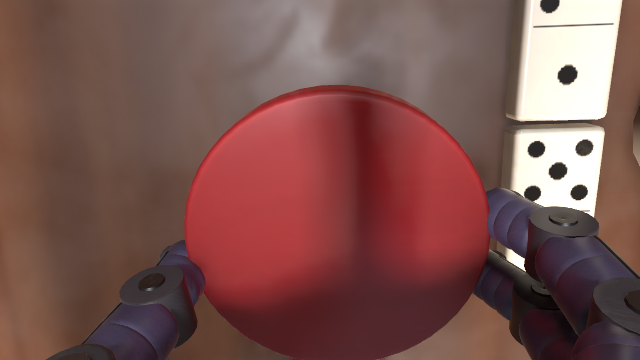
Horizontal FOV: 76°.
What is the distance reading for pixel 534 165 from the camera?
124 millimetres

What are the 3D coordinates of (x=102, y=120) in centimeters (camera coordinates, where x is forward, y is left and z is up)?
(13.9, 7.4, 2.0)

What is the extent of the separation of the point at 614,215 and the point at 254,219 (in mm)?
123

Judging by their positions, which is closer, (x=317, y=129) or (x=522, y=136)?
(x=317, y=129)

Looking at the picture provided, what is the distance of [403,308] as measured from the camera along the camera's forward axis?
0.090m

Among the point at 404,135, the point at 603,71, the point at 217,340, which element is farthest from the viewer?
the point at 217,340

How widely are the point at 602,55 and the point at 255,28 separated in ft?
0.331

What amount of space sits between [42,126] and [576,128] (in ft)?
0.563

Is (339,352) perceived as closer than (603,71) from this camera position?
Yes

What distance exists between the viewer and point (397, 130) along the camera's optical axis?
0.077 m

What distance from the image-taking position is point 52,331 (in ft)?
0.531

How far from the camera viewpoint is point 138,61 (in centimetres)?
13.4

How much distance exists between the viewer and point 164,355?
72mm

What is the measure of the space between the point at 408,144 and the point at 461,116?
0.063 meters

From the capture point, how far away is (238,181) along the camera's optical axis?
0.082 meters

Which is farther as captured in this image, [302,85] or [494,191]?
[302,85]

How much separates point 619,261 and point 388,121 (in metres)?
0.042

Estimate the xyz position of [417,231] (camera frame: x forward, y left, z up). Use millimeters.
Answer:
(84, -20, -10)

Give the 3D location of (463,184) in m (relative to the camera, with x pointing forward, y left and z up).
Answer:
(0.080, -0.028, -0.001)

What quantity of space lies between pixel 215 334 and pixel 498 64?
0.138 metres

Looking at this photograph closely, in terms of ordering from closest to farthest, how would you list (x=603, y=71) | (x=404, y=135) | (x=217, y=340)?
(x=404, y=135) → (x=603, y=71) → (x=217, y=340)

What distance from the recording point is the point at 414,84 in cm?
13.0

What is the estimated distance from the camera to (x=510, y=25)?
0.125 meters
